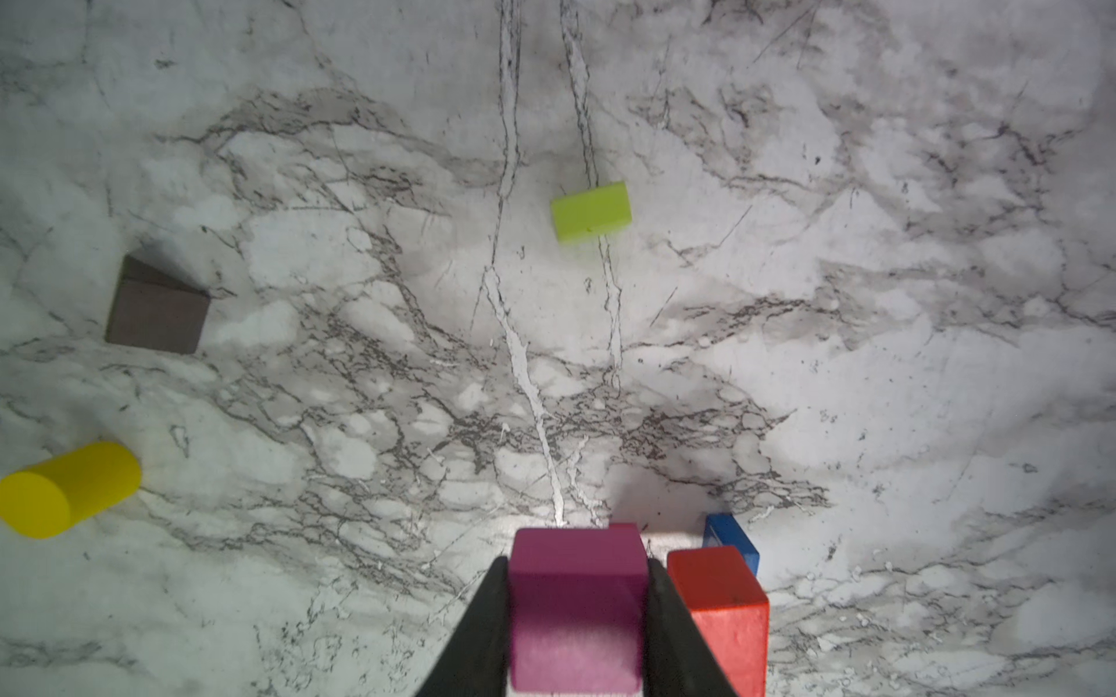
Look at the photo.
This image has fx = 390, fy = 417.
**Does the brown block at x=157, y=308 fall inside the right half of the frame?**
no

**Comparing closeness to the camera, which of these claims is a mistake: the brown block at x=157, y=308 is nearer or the magenta block at x=577, y=603 is nearer?**
the brown block is nearer

**If the lime block at x=590, y=211 and the brown block at x=157, y=308 were packed into a tray keeping their left-to-right order from the photo, which end would the lime block at x=590, y=211 go in, left or right?**
right

